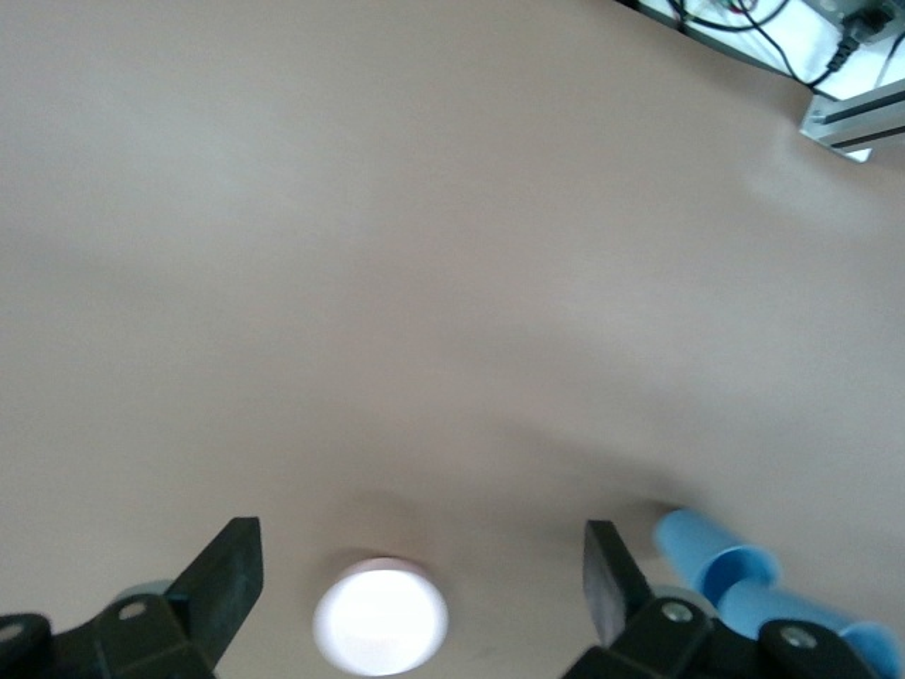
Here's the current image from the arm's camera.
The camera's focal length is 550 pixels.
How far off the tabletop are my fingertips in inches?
About 15.2in
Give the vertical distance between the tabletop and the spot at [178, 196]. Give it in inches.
About 0.0in
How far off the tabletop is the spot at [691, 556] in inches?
About 3.3in
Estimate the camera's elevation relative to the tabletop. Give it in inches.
About 21.2in
